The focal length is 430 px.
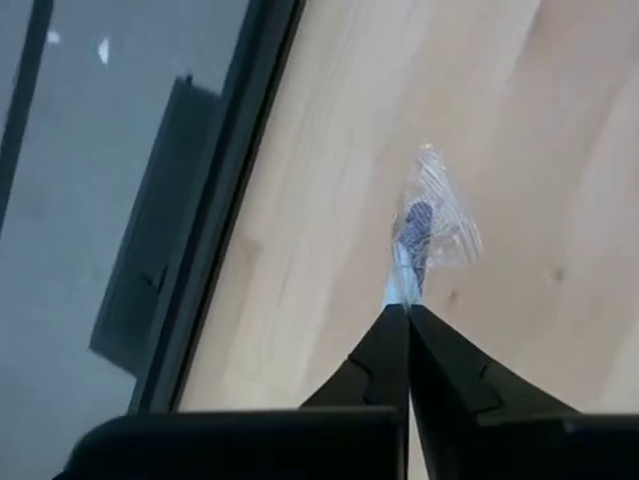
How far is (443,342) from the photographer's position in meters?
0.080

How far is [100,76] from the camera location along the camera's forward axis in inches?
45.54

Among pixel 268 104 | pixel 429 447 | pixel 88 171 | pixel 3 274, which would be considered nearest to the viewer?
pixel 429 447

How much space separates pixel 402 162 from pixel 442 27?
67 millimetres

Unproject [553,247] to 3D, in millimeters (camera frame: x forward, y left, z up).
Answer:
(196, -112, -4)

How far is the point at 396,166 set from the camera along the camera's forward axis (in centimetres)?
21.7

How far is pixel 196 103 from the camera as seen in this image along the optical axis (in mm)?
247

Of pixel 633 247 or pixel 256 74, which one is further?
pixel 256 74

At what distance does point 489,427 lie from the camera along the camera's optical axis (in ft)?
0.169

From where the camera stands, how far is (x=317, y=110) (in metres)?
0.227

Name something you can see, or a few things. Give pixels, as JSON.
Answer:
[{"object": "wrapped toothbrush", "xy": [400, 286]}]

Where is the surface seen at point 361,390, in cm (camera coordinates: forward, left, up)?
(6.4, -0.6, -2.2)

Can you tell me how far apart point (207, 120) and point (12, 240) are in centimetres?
135.4

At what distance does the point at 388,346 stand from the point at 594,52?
0.616 feet

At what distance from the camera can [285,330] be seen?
240mm

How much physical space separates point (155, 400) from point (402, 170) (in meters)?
0.188

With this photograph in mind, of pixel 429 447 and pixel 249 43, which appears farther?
pixel 249 43

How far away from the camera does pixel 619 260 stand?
188 millimetres
